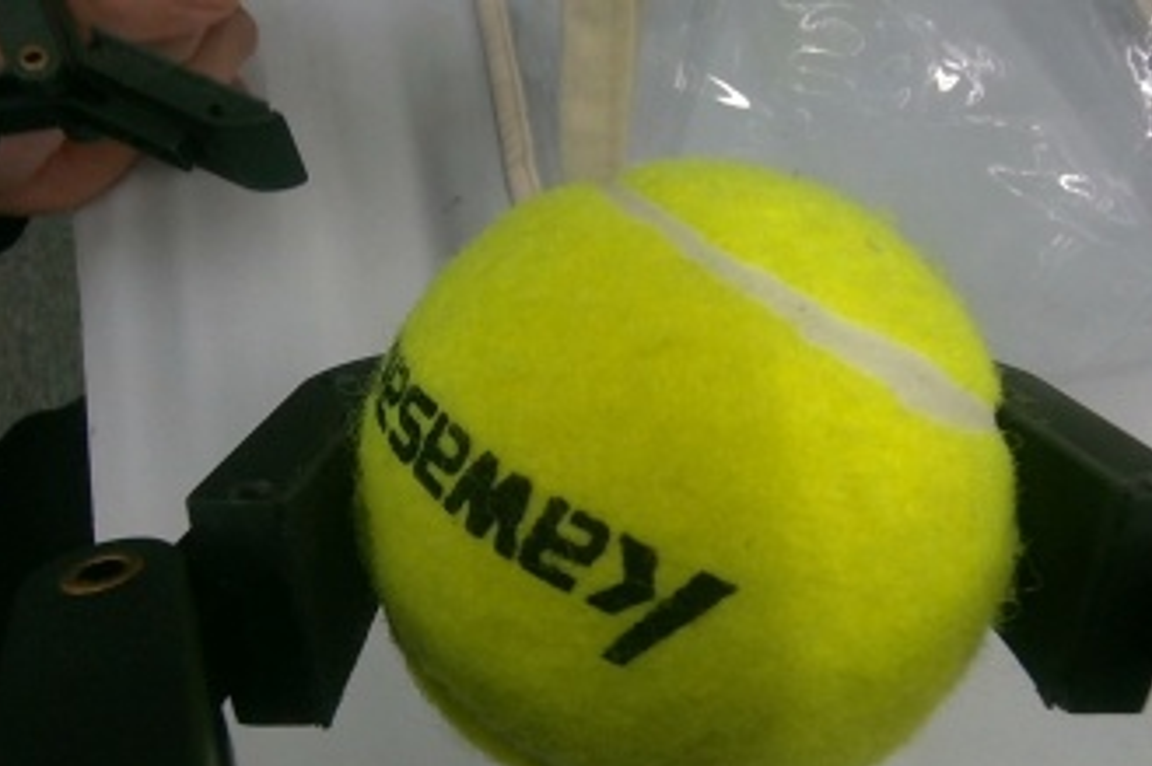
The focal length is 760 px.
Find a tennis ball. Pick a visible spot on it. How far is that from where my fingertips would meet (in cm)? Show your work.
Where the fingertips would meet: at (668, 463), depth ≈ 11.2 cm
Tennis ball: at (684, 498), depth ≈ 6.1 cm
Forward = object depth - fingertip depth = 6.1 - 11.2 = -5.1 cm
Right of the fingertips ≈ -0.3 cm
Down from the fingertips ≈ 0.0 cm
Straight-line distance = √(forward² + right² + down²) = √((-5.1)² + (-0.3)² + 0.0²) = 5.1 cm
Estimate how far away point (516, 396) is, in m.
0.066
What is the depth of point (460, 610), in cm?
6.9
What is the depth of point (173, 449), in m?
0.247
